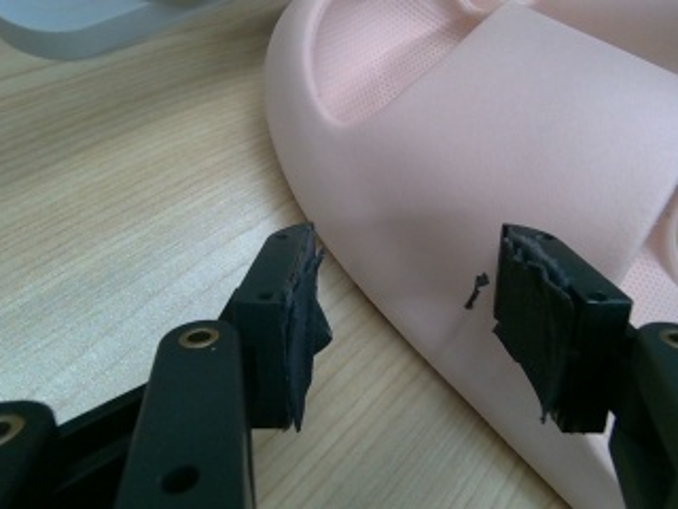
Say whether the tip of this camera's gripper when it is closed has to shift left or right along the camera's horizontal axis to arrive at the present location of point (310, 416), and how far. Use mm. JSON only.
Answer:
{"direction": "left", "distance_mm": 24}

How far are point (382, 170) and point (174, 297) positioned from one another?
0.073 meters

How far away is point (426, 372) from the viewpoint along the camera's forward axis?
0.153m

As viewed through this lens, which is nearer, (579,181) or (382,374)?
(579,181)

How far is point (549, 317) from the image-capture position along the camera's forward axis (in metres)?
0.079

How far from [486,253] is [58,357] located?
0.387 ft

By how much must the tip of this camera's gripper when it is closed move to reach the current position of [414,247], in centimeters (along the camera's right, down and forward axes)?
(0.6, -1.0, 1.7)

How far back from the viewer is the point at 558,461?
132 mm

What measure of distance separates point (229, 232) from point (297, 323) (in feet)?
0.252

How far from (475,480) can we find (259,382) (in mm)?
100

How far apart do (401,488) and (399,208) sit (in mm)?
84

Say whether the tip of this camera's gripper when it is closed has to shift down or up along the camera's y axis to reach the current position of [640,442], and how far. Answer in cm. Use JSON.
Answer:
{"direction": "down", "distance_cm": 2.1}

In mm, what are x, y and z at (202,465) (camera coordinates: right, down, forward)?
(-15, 23, 51)

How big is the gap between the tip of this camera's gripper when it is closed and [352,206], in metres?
0.034

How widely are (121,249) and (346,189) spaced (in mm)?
70

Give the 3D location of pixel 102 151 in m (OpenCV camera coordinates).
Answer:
(-0.076, -0.033, 0.152)

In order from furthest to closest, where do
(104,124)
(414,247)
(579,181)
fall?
(104,124) > (414,247) > (579,181)

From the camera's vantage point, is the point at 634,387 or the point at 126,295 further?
the point at 126,295

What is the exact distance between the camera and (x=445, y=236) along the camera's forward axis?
0.406 feet

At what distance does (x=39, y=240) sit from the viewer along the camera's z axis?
13.7 cm

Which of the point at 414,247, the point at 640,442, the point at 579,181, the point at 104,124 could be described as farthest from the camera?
the point at 104,124

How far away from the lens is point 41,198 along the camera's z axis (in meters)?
0.142

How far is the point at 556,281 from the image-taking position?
0.257 feet

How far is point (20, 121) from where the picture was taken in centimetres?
14.9

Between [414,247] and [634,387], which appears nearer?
[634,387]

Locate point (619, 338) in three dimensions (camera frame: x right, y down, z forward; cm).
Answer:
(4.6, 1.4, 7.2)

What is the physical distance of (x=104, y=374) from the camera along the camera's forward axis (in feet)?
0.422
